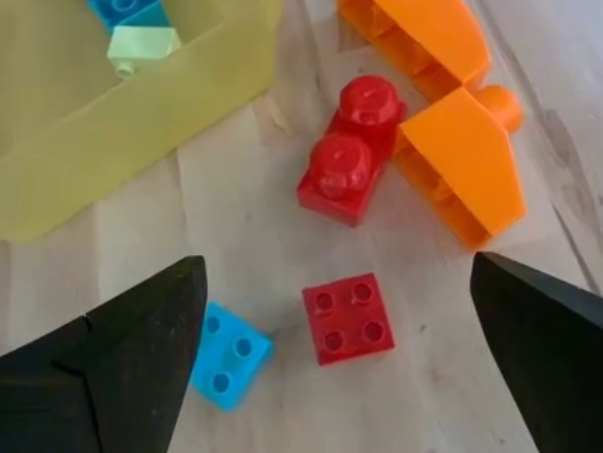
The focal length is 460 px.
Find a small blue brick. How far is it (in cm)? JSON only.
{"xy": [234, 347], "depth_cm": 18.1}
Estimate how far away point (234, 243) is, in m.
0.22
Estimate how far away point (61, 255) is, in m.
0.22
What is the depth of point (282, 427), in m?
0.19
